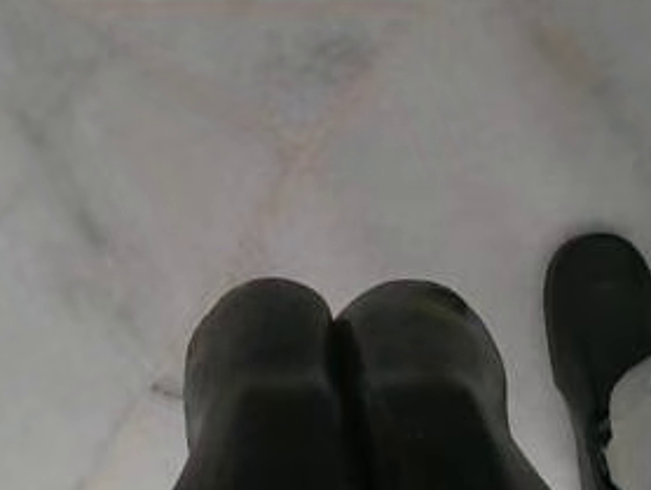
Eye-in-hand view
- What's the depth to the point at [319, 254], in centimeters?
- 62.8 centimeters
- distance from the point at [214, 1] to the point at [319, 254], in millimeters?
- 180 millimeters
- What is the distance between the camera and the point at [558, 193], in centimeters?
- 61.2 centimeters
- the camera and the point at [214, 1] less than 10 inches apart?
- no
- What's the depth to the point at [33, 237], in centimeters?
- 64.8 centimeters
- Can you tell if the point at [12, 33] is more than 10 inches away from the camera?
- yes
